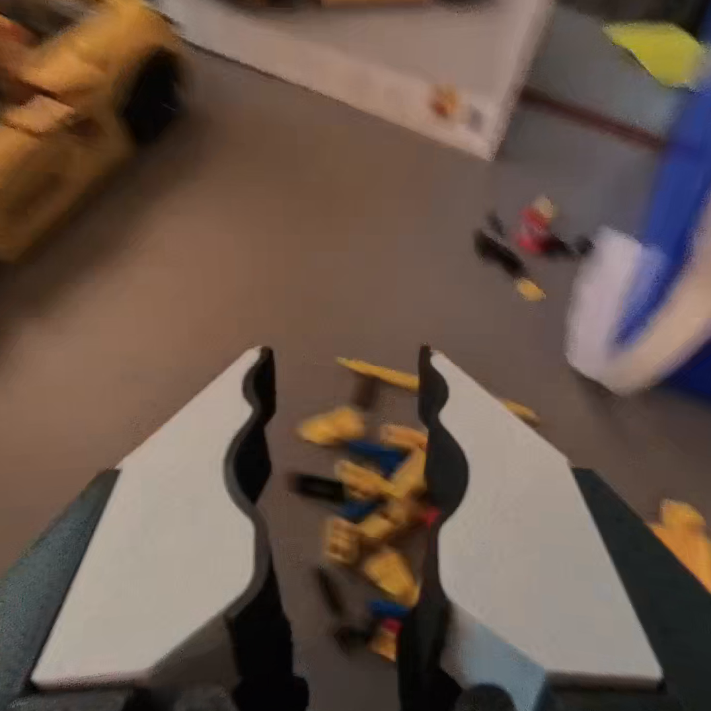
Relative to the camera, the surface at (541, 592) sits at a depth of 69 millimeters.
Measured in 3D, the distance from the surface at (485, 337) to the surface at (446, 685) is 158 millimeters.
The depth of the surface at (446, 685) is 164 millimeters.
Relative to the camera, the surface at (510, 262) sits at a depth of 298 millimeters.
